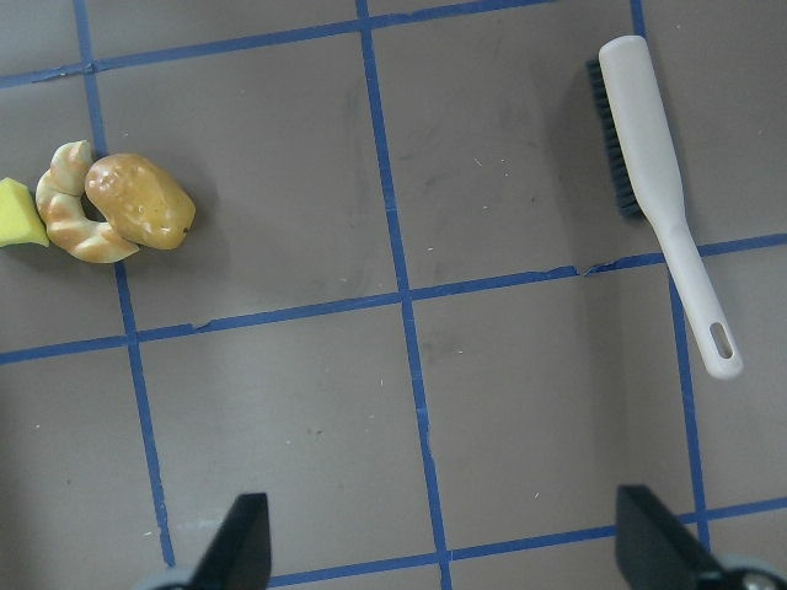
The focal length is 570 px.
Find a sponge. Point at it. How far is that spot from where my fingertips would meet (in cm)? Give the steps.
Where the fingertips would meet: at (438, 502), depth ≈ 16.0 cm
Sponge: at (20, 224), depth ≈ 46.4 cm
Forward = object depth - fingertip depth = 46.4 - 16.0 = 30.4 cm
Right of the fingertips ≈ -31.8 cm
Down from the fingertips ≈ -11.7 cm
Straight-line distance = sqrt(forward^2 + right^2 + down^2) = sqrt(30.4^2 + (-31.8)^2 + (-11.7)^2) = 45.5 cm
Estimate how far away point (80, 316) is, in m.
0.503
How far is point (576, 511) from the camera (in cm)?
51.5
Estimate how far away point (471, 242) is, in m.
0.501
